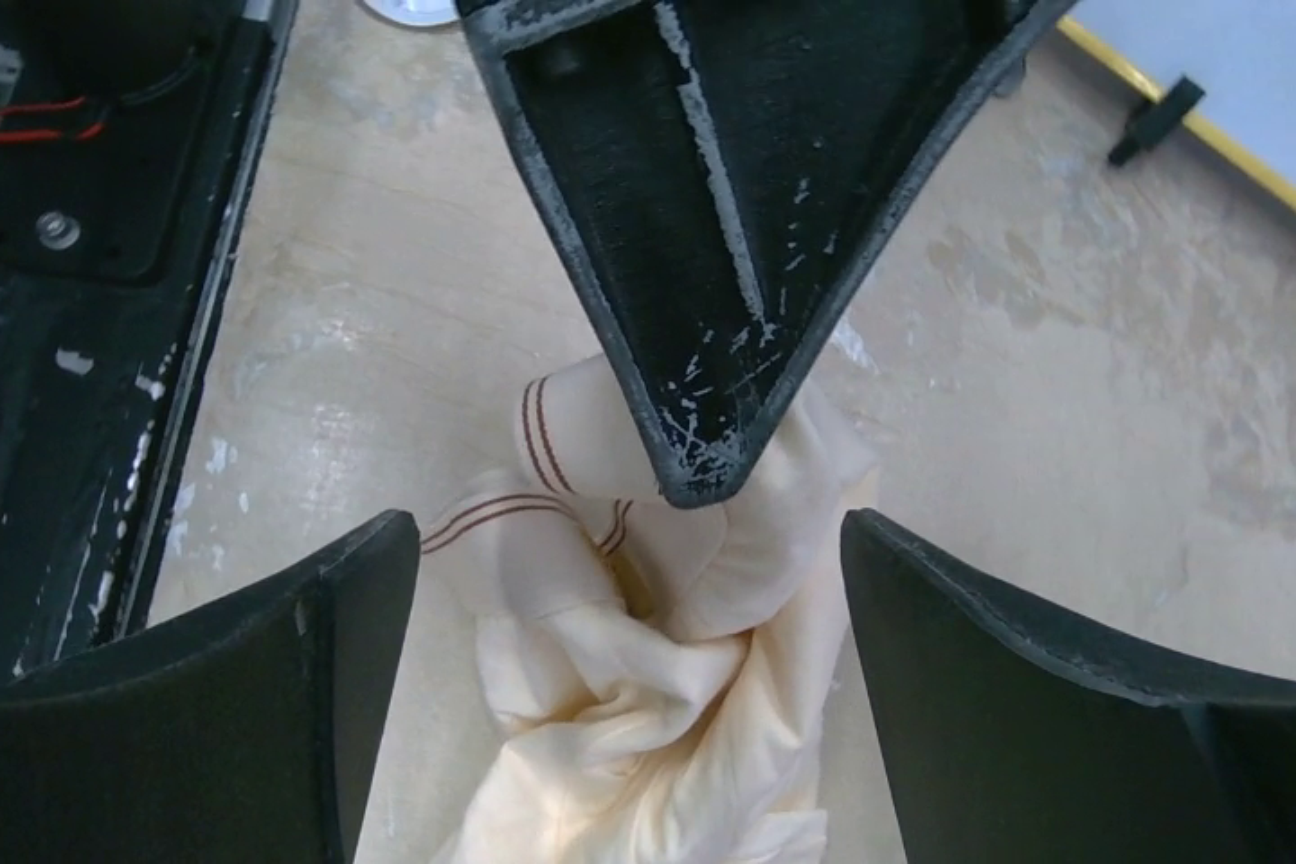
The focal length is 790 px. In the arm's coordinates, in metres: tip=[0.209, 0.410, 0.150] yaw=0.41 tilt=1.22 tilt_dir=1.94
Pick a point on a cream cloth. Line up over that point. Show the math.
Cream cloth: at (630, 638)
Going straight down, the gripper lands at: (594, 609)
Error right in the image ≈ 0.008 m
Error up in the image ≈ -0.014 m
Image right, in the arm's axes = (cos(yaw), sin(yaw)) = (cos(0.41), sin(0.41)) = (0.917, 0.399)
Image up, in the arm's axes = (-sin(yaw), cos(yaw)) = (-0.399, 0.917)
Move = error right · image right + error up · image up = 0.008 · (0.917, 0.399) + (-0.014) · (-0.399, 0.917) = (0.013, -0.010) m
Target = tip + move = (0.209, 0.410) + (0.013, -0.010) = (0.222, 0.400) m
Length of the move = √(0.013² + (-0.010)²) = 0.016 m
Already lined up (within 0.02 m)? 0.016 < 0.02, so yes
